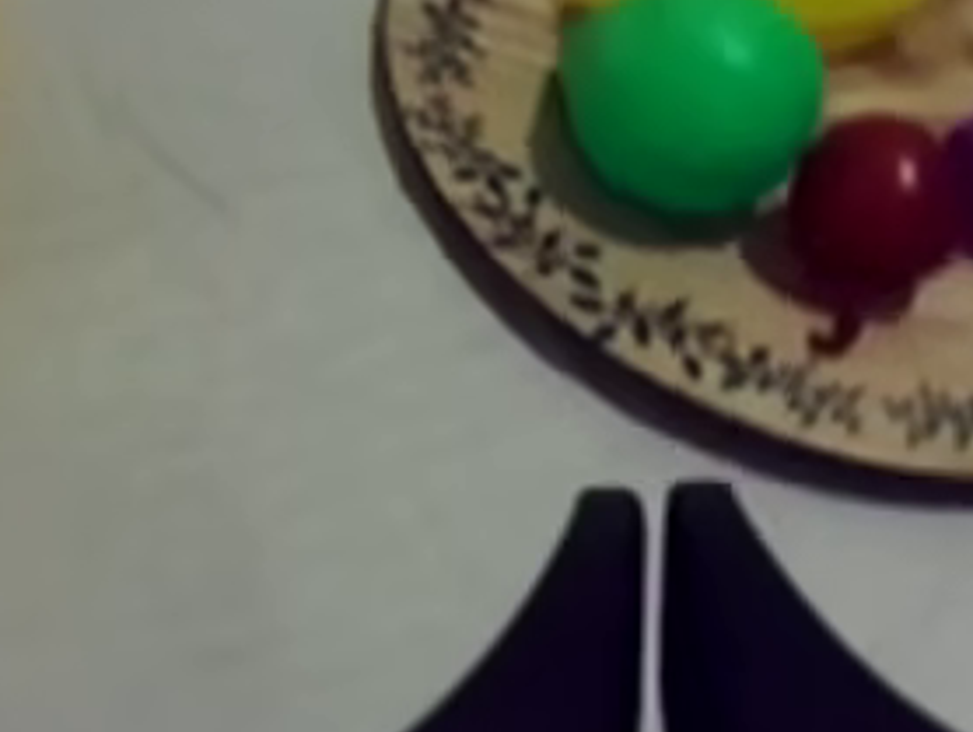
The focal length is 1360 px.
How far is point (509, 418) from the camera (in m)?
0.34
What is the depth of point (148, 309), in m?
0.34
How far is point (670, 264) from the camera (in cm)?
36.9
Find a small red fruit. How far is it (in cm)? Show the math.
Location: (869, 211)
Opposite edges: (873, 117), (873, 295)
Size in the image = 295 - 117 = 178 px
Physical size ≈ 4.8 cm
Distance from the camera = focal length · physical size / size in the image = 1360 · 4.8 / 178 = 36.7 cm
